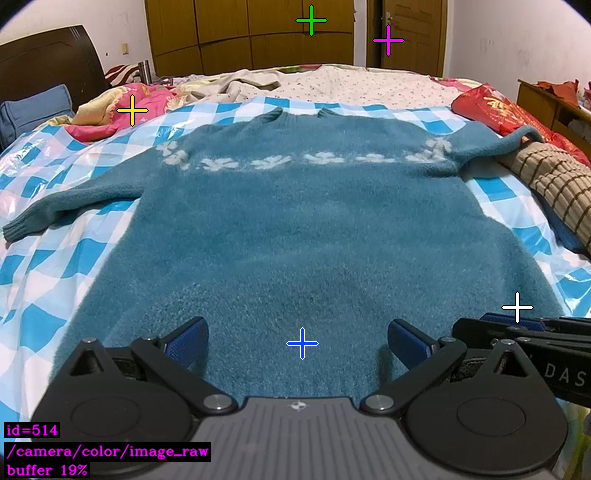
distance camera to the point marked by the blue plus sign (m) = 0.161
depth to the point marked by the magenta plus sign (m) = 1.872
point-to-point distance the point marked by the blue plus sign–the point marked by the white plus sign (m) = 0.183
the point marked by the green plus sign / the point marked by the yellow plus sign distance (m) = 1.734
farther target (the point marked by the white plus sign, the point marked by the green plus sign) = point marked by the green plus sign
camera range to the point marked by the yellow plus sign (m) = 0.620
